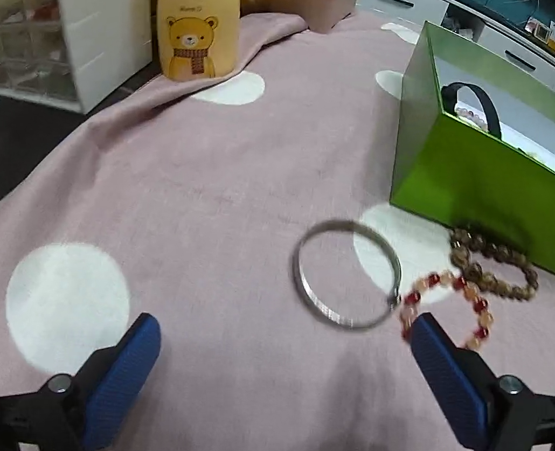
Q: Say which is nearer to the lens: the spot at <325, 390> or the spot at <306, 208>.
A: the spot at <325, 390>
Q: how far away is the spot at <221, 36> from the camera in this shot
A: 0.233 m
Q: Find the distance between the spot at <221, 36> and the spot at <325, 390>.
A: 0.255 m
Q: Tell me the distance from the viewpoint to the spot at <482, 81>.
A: 0.282 m
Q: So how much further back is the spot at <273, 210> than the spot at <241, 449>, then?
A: 0.074 m
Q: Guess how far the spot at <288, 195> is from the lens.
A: 0.194 m
